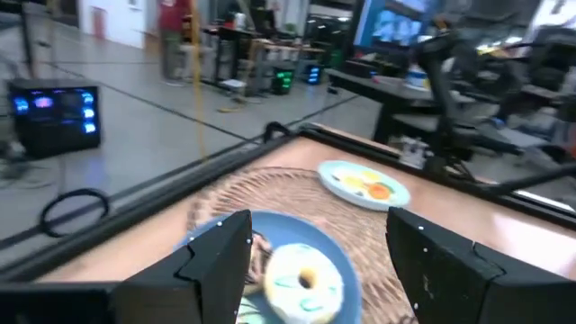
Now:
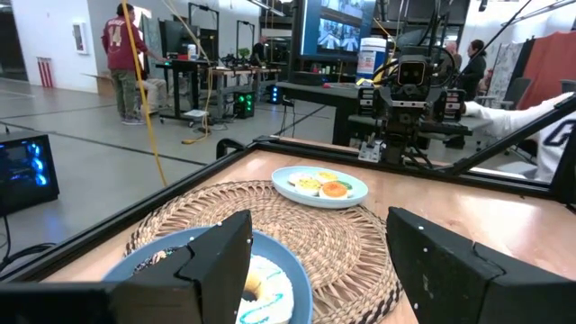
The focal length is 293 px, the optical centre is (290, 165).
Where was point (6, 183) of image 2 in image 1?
[59, 125]
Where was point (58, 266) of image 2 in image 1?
[134, 224]
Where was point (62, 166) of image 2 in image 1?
[108, 117]
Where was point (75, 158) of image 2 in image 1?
[118, 111]
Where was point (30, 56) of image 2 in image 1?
[85, 4]
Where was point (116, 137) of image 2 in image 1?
[156, 96]
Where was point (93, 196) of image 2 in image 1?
[131, 150]
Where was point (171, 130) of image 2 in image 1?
[208, 97]
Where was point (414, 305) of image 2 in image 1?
on the gripper
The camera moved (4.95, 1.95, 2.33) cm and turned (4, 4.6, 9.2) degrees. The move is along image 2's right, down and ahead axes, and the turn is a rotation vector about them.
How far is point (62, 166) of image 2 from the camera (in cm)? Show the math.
Match in image 1: (108, 117)
Lens distortion: small
Corrected for the turn = (108, 117) rotated by (-4, -4.6, -9.2) degrees = (71, 169)
Shift in x = 71 - 62 = 9 px, too small to triangulate
Depth ≈ 257.9 cm
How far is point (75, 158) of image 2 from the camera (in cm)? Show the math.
Match in image 1: (118, 111)
Lens distortion: small
Corrected for the turn = (118, 111) rotated by (-4, -4.6, -9.2) degrees = (81, 161)
Shift in x = 81 - 75 = 6 px, too small to triangulate
Depth ≈ 276.0 cm
